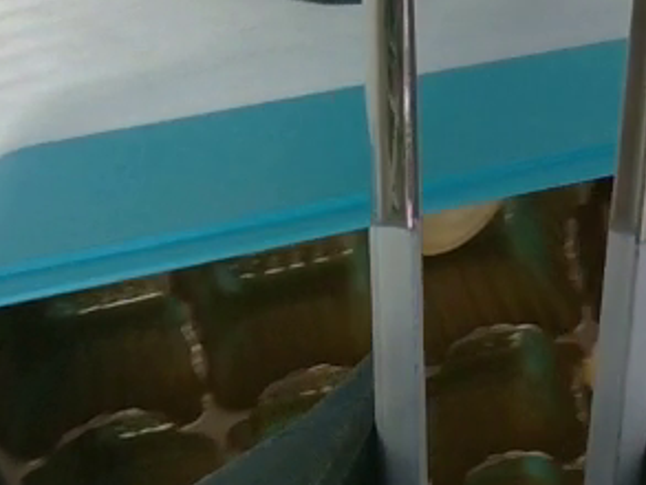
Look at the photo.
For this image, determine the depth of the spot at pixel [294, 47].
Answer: 22.6 cm
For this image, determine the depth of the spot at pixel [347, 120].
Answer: 21.6 cm
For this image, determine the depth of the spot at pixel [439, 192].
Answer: 18.5 cm
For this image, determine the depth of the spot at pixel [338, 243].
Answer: 22.6 cm
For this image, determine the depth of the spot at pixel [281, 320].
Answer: 22.3 cm
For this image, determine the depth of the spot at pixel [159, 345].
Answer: 22.1 cm
